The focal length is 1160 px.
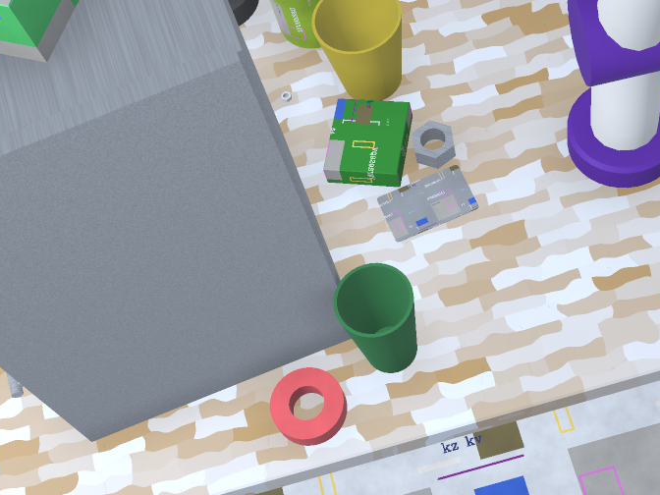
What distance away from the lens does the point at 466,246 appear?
1088 millimetres

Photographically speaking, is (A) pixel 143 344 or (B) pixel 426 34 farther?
(B) pixel 426 34

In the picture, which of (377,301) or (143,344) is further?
(377,301)

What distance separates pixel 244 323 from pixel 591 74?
351 millimetres

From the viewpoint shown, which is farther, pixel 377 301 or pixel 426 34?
pixel 426 34

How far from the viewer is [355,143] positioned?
44.51 inches

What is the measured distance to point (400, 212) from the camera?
3.663 feet

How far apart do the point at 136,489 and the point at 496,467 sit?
0.825 metres

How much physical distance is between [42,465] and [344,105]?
1.474ft

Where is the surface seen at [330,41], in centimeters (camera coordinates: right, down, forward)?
(0.0, -20.5, 115.3)

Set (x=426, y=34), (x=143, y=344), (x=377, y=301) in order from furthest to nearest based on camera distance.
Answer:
(x=426, y=34), (x=377, y=301), (x=143, y=344)

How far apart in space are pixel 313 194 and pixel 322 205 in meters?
0.016

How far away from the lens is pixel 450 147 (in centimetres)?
111.6

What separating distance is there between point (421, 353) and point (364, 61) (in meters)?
0.282

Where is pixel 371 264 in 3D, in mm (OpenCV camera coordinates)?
(35, 14, 973)

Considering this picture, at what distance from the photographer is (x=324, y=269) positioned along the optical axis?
0.940m

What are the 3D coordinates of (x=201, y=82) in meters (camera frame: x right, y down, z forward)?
(-0.077, -0.099, 0.693)

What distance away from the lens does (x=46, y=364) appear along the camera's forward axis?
3.018ft

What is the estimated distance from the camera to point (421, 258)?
1091 mm

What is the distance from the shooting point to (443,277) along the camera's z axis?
1.078 m

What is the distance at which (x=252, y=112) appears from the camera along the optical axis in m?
0.735

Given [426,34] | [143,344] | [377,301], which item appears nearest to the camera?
[143,344]

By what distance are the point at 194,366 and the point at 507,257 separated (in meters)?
0.305
